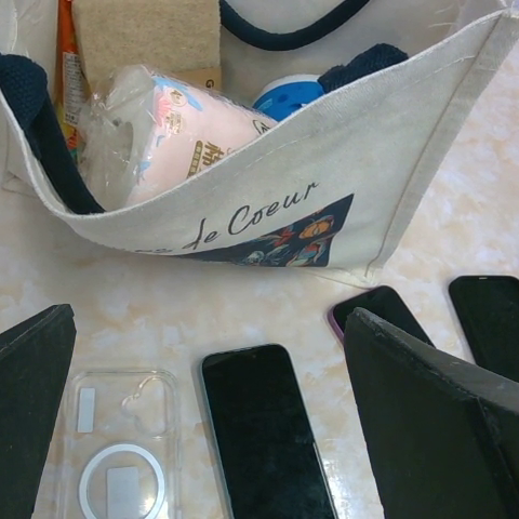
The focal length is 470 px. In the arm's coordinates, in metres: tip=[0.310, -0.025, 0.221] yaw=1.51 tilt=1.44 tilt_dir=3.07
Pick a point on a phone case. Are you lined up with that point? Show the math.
Phone case: pixel (121, 431)
Where the gripper would land, going straight down: (163, 447)
Error right in the image ~ -0.029 m
Error up in the image ~ 0.009 m
Image right, in the arm's axes = (cos(yaw), sin(yaw)) = (cos(1.51), sin(1.51)) = (0.061, 0.998)
Image up, in the arm's axes = (-sin(yaw), cos(yaw)) = (-0.998, 0.061)
Move = error right * image right + error up * image up = -0.029 * (0.061, 0.998) + 0.009 * (-0.998, 0.061) = (-0.011, -0.028) m
New position = tip + move = (0.310, -0.025) + (-0.011, -0.028) = (0.299, -0.053) m
Distance to move = sqrt((-0.011)**2 + (-0.028)**2) = 0.030 m
Lined up (within 0.02 m)? 0.030 >= 0.02, so no
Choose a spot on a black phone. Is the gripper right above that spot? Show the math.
Black phone: pixel (275, 480)
Where the gripper would land, going straight down: (163, 447)
Error right in the image ~ 0.077 m
Error up in the image ~ -0.019 m
Image right, in the arm's axes = (cos(yaw), sin(yaw)) = (cos(1.51), sin(1.51)) = (0.061, 0.998)
Image up, in the arm's axes = (-sin(yaw), cos(yaw)) = (-0.998, 0.061)
Move = error right * image right + error up * image up = 0.077 * (0.061, 0.998) + (-0.019) * (-0.998, 0.061) = (0.024, 0.076) m
New position = tip + move = (0.310, -0.025) + (0.024, 0.076) = (0.334, 0.051) m
Distance to move = sqrt(0.024**2 + 0.076**2) = 0.080 m
Lined up (within 0.02 m)? 0.080 >= 0.02, so no
